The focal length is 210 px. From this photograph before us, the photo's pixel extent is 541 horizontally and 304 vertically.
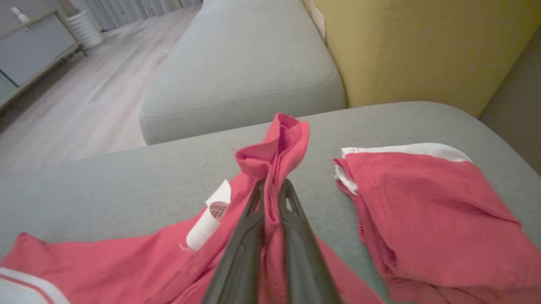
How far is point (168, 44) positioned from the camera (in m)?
1.984

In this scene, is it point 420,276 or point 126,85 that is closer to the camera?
point 420,276

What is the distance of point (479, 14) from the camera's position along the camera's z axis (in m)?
0.304

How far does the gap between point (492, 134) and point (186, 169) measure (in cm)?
46.3

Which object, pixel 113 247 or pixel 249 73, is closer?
pixel 113 247

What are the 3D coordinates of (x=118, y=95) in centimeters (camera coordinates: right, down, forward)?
(-109.5, -52.9, 146.4)

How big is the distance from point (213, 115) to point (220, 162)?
0.247m

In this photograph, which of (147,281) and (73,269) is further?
(73,269)

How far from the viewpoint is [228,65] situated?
56.4 centimetres

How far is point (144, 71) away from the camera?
5.401 feet

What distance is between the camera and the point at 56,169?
405mm

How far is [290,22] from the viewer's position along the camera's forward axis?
71.0 centimetres

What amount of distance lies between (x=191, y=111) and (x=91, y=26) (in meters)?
3.226

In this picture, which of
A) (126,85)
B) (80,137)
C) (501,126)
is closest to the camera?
(501,126)

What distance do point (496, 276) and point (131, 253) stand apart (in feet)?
1.034

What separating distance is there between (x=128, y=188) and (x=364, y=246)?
0.333 metres

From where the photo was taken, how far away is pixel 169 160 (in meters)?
0.344

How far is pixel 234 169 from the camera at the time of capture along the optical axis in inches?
11.77

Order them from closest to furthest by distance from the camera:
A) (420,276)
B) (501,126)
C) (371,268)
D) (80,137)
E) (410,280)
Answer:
(420,276)
(410,280)
(371,268)
(501,126)
(80,137)

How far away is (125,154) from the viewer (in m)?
0.386

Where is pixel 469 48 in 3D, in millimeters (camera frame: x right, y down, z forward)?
(351, -212, 346)

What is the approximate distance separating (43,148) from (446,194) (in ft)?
6.146

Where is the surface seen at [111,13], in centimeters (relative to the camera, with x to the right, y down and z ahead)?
(-235.7, -231.4, 294.5)
